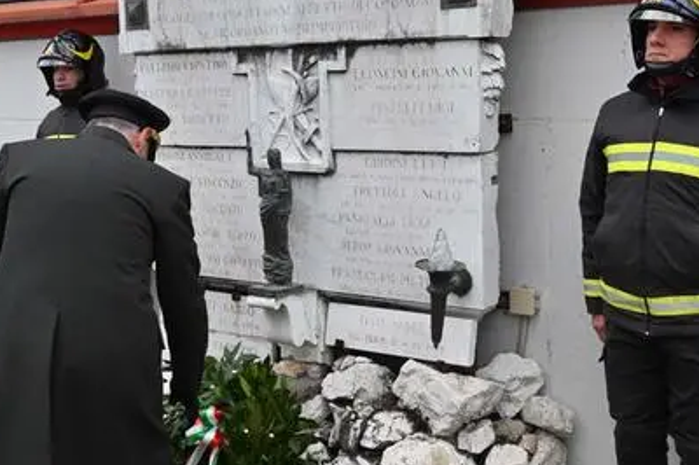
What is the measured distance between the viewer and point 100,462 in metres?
2.83

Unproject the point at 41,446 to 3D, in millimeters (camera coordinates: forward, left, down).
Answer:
(2770, 811, 564)

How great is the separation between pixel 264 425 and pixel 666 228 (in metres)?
1.59

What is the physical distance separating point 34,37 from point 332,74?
242cm

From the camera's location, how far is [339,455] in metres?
4.05

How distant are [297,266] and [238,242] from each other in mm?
369

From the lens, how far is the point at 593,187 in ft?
11.3

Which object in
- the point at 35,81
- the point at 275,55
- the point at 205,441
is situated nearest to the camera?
the point at 205,441

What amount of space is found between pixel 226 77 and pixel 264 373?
4.74ft

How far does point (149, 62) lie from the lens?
493cm

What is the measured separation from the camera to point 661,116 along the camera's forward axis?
10.6 feet

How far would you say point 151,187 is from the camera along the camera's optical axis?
2.90 m

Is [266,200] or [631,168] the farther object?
[266,200]

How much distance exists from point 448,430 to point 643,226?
3.87 ft

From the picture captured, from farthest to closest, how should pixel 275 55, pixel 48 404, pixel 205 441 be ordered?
1. pixel 275 55
2. pixel 205 441
3. pixel 48 404

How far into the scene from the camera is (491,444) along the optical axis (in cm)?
395

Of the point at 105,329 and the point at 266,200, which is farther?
the point at 266,200

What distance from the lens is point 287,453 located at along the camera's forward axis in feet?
12.5

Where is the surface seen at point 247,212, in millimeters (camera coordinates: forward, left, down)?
(4709, 458, -91)

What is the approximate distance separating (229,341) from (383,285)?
916 mm

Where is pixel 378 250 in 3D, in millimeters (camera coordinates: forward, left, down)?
(4311, -122, 76)

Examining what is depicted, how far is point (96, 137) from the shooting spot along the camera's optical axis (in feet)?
9.67

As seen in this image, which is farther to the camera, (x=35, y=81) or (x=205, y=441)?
(x=35, y=81)
